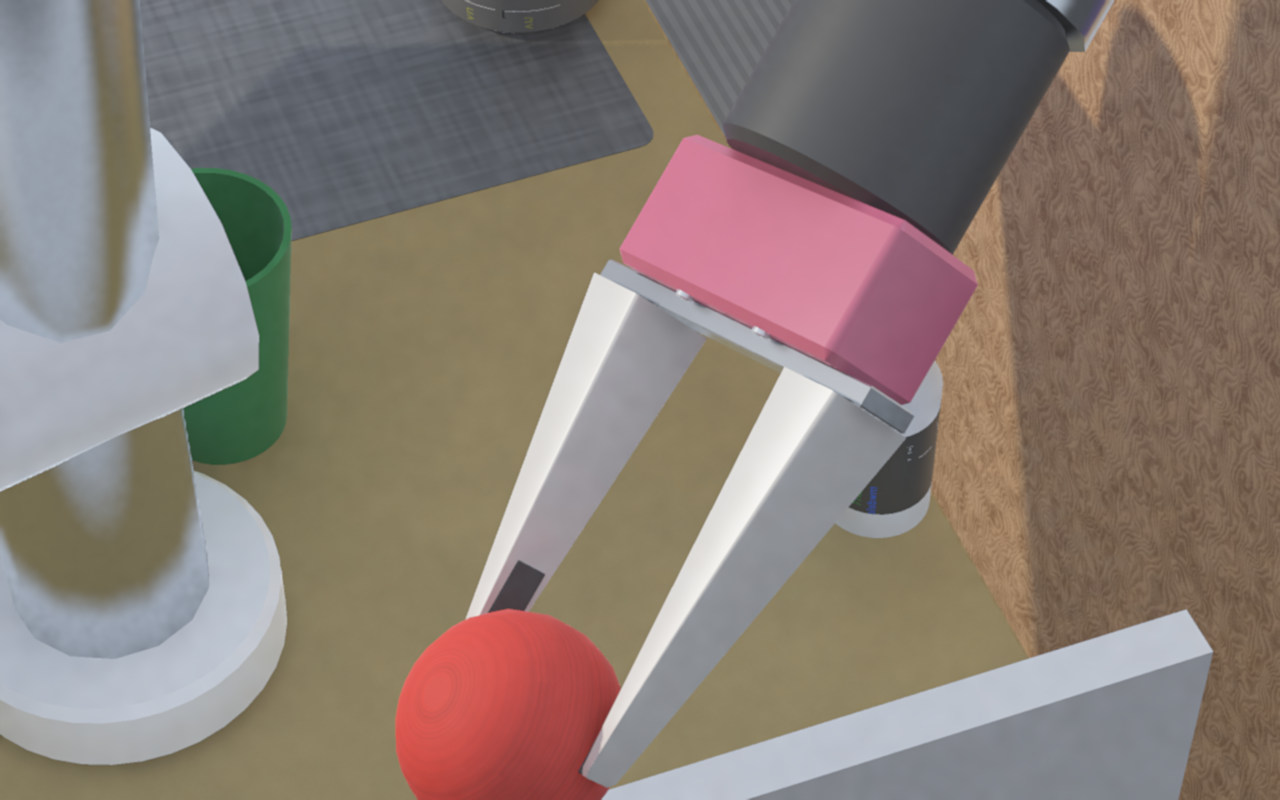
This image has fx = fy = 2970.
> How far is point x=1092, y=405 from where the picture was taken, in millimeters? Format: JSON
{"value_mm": 1740}
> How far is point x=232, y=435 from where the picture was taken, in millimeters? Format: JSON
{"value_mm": 1241}
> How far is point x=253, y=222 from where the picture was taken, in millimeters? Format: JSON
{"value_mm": 1225}
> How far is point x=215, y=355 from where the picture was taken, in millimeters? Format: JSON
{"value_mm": 1042}
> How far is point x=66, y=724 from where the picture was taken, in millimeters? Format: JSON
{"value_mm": 1130}
